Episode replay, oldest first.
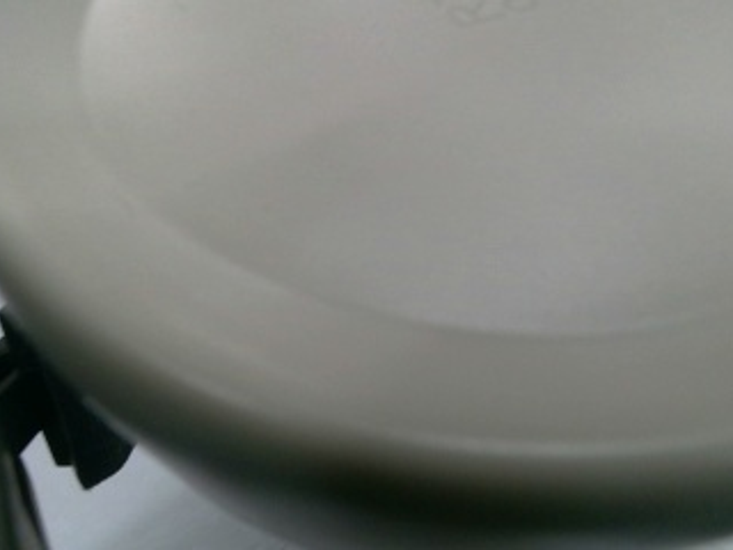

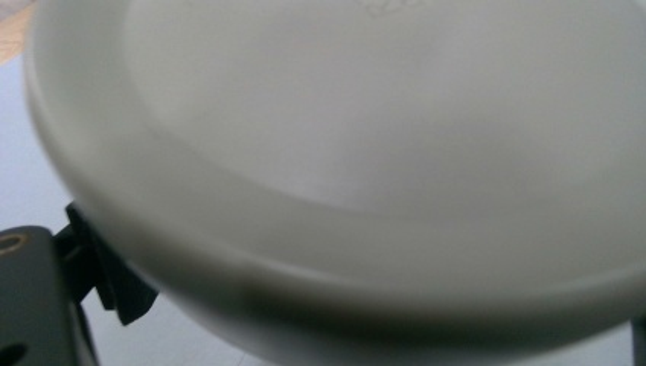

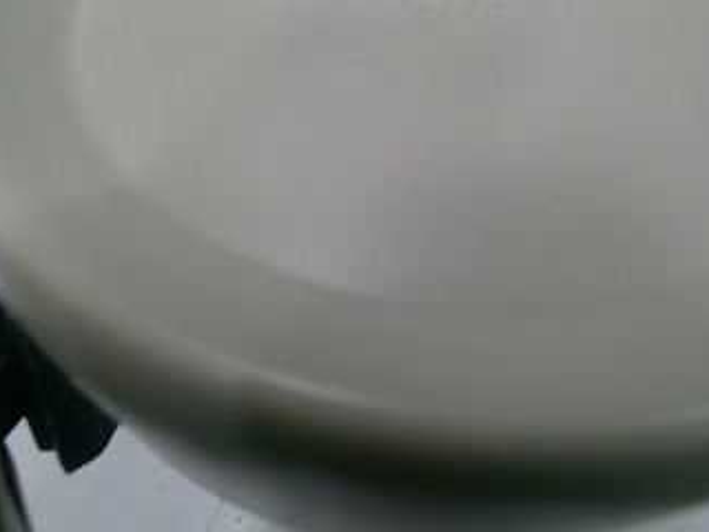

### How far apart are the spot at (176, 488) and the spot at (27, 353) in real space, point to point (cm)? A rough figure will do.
12 centimetres.

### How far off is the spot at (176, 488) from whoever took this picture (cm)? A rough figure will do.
17 centimetres.

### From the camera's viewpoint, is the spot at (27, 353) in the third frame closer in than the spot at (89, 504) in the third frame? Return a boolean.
True

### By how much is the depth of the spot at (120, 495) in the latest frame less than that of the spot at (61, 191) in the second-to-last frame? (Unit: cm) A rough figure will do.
4 centimetres.

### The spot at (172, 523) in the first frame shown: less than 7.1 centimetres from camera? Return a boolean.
False

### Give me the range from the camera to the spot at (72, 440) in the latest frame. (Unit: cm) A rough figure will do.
7 centimetres.

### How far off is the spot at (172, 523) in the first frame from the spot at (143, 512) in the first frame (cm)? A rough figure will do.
1 centimetre.

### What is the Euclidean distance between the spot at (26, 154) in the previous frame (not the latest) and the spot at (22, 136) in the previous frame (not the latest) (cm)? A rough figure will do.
2 centimetres.

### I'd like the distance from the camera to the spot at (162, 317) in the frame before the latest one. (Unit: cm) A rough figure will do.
17 centimetres.

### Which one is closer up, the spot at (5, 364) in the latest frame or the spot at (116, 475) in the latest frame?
The spot at (5, 364) in the latest frame.

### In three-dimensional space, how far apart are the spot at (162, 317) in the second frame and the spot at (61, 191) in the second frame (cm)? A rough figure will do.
11 centimetres.

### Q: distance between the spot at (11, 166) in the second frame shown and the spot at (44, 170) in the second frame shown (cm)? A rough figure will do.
2 centimetres.

